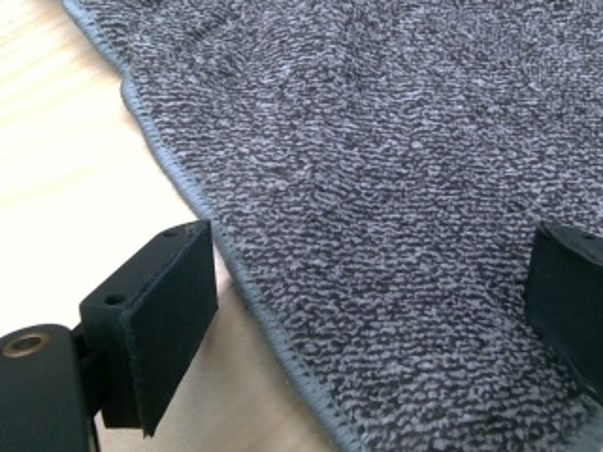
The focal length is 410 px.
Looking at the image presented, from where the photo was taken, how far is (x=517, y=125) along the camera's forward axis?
10.6 centimetres

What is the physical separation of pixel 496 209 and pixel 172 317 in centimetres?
7.5

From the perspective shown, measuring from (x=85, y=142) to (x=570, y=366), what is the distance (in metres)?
0.142

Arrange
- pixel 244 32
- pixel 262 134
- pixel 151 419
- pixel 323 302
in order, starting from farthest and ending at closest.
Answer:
pixel 244 32 → pixel 262 134 → pixel 323 302 → pixel 151 419

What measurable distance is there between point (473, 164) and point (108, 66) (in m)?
0.125

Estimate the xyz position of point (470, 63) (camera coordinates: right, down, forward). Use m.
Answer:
(0.051, -0.049, 0.120)

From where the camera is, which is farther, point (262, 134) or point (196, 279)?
point (262, 134)

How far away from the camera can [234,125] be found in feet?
0.371

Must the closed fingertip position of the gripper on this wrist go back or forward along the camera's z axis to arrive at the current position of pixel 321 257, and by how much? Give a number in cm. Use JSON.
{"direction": "back", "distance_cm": 1.9}

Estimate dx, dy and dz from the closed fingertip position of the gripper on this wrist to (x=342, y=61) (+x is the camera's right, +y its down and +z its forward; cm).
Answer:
(-0.7, -5.6, 0.8)

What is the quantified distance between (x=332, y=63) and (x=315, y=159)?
1.39 inches

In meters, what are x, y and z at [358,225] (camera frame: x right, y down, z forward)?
(0.014, 0.000, 0.097)

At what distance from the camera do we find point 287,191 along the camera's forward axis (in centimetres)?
10.1

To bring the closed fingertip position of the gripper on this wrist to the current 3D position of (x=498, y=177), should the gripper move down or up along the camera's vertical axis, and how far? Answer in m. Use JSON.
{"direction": "up", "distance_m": 0.020}

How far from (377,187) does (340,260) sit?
0.86 inches

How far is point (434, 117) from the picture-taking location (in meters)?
0.109

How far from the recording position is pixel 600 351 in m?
0.066

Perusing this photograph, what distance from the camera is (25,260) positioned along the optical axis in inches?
4.58

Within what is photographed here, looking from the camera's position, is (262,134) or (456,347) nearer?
(456,347)

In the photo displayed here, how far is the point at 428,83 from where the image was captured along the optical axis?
0.381 feet

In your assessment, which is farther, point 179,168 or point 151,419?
point 179,168

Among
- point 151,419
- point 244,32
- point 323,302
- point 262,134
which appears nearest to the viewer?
point 151,419

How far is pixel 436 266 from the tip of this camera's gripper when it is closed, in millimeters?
24

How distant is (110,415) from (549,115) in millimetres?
122

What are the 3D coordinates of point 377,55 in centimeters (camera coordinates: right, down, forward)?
(2.3, -5.2, 12.3)

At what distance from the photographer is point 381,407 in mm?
78

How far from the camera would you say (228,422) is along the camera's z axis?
95mm
